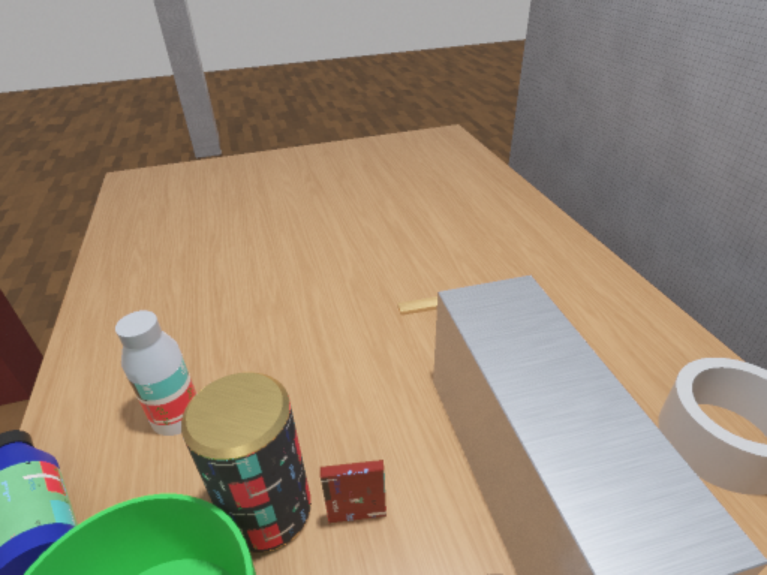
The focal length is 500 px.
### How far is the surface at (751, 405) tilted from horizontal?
approximately 90 deg

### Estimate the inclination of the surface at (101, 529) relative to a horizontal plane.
approximately 89 deg

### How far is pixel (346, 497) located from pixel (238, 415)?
approximately 4.2 in

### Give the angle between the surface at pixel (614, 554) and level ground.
approximately 0 deg

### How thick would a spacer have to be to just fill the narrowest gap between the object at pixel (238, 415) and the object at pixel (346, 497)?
approximately 0.5 in

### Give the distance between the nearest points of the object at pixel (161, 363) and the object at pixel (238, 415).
approximately 3.2 in

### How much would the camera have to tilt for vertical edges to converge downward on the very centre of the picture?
approximately 52 deg

